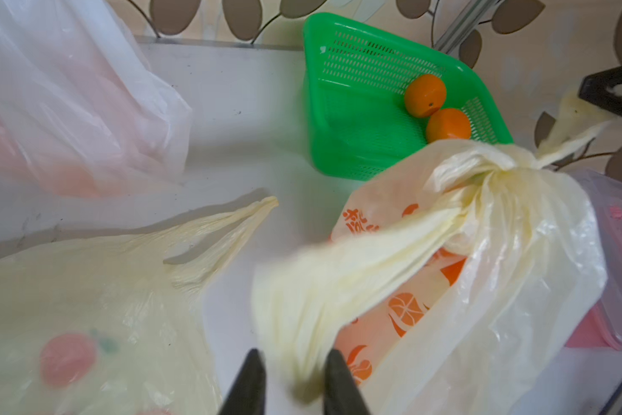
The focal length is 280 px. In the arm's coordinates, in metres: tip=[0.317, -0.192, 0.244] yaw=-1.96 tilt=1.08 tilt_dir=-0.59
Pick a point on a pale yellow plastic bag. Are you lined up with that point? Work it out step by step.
Pale yellow plastic bag: at (49, 349)
Spot straight below the gripper: (296, 363)
Gap right in the picture ≈ -0.142 m
Gap up in the picture ≈ 0.025 m
Picture right, in the arm's axes = (cos(yaw), sin(yaw)) = (cos(-1.96), sin(-1.96)) = (-0.379, -0.925)
Picture up, in the arm's axes = (-sin(yaw), cos(yaw)) = (0.925, -0.379)
Move = gap right * picture right + gap up * picture up = -0.142 * (-0.379, -0.925) + 0.025 * (0.925, -0.379) = (0.077, 0.122) m
New position = tip + move = (0.317, -0.192) + (0.077, 0.122) = (0.394, -0.070) m
Length of the move = sqrt(0.077^2 + 0.122^2) = 0.144 m
Lined up (within 0.02 m)? 0.144 >= 0.02, so no
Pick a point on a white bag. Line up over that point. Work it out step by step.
White bag: at (21, 75)
Spot straight below the gripper: (296, 363)
Gap right in the picture ≈ -0.185 m
Gap up in the picture ≈ 0.182 m
Picture right, in the arm's axes = (cos(yaw), sin(yaw)) = (cos(-1.96), sin(-1.96)) = (-0.379, -0.925)
Picture up, in the arm's axes = (-sin(yaw), cos(yaw)) = (0.925, -0.379)
Move = gap right * picture right + gap up * picture up = -0.185 * (-0.379, -0.925) + 0.182 * (0.925, -0.379) = (0.238, 0.102) m
New position = tip + move = (0.317, -0.192) + (0.238, 0.102) = (0.555, -0.090) m
Length of the move = sqrt(0.238^2 + 0.102^2) = 0.259 m
Lined up before the move (within 0.02 m)? 0.259 >= 0.02, so no
